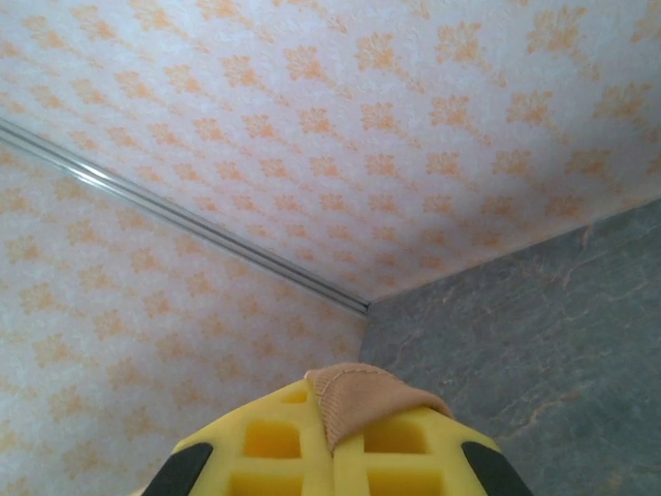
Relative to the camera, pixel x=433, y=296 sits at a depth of 0.830 m.
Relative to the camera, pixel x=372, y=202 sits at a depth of 0.708 m.
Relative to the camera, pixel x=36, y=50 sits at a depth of 0.581 m.
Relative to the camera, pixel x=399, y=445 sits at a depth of 0.072 m.
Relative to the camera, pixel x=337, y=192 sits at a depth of 0.711 m.
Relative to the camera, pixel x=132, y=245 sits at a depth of 0.818 m.
